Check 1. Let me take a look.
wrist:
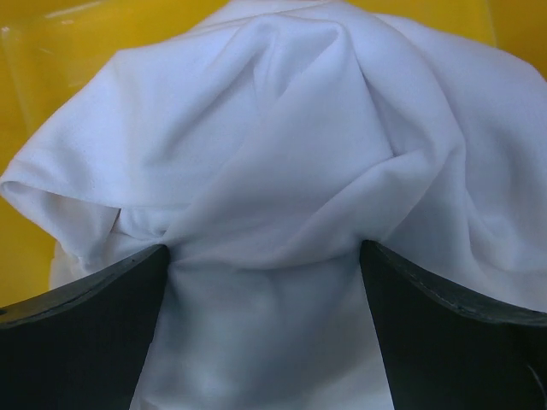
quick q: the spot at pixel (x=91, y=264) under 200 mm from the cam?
yes

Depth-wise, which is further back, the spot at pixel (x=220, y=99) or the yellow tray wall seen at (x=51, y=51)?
yellow tray wall seen at (x=51, y=51)

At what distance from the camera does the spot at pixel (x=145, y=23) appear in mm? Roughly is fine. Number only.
158

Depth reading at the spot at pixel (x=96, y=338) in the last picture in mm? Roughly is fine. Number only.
90

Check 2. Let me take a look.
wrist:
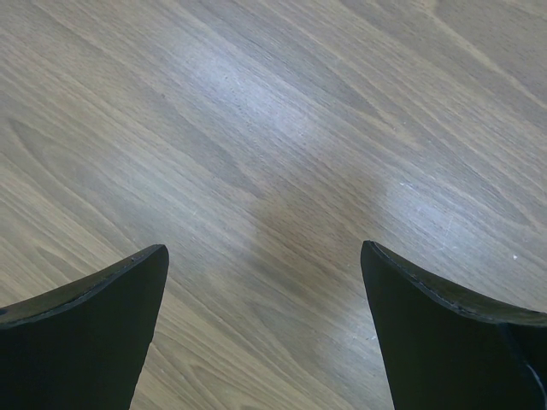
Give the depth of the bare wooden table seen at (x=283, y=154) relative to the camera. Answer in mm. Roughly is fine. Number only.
210

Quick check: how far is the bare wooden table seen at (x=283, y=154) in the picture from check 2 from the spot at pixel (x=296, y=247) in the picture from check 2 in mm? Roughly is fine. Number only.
59

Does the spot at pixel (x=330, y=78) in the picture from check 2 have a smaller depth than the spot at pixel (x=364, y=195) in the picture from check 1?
no

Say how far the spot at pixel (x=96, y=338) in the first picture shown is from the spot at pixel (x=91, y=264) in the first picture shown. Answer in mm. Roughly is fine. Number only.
51

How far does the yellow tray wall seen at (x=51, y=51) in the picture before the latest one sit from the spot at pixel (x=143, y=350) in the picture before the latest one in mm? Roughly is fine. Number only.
143

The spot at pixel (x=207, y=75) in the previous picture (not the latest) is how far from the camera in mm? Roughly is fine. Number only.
120

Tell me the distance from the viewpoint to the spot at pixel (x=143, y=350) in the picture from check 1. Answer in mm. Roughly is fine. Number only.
121

